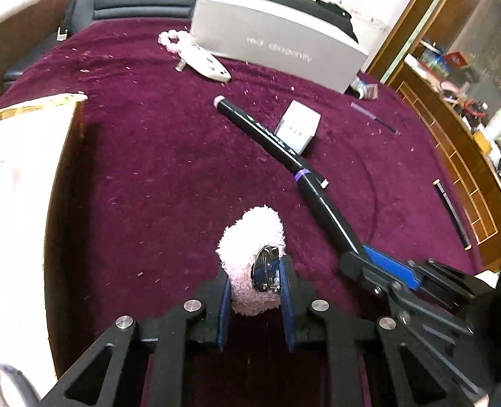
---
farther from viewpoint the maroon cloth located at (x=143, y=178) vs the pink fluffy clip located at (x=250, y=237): The maroon cloth
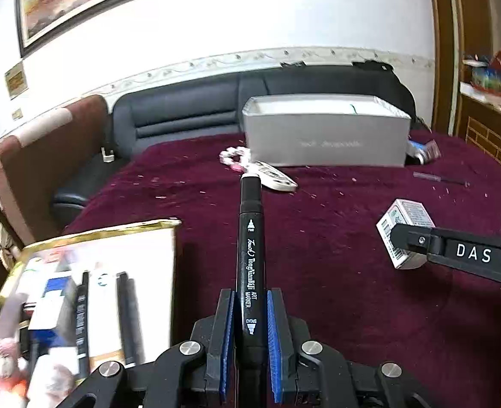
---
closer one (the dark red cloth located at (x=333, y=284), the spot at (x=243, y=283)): The spot at (x=243, y=283)
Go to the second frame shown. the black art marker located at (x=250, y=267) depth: 4.7 inches
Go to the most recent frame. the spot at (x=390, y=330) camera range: 7.3 inches
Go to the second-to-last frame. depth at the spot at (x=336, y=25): 39.6 inches
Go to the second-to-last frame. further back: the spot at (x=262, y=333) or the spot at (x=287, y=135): The spot at (x=287, y=135)
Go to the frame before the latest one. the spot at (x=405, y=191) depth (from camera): 10.6 inches
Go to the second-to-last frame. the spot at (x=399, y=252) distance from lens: 8.2 inches
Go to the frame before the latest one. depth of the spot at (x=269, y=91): 11.3 inches
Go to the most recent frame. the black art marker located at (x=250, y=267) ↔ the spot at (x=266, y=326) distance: 1.1 inches
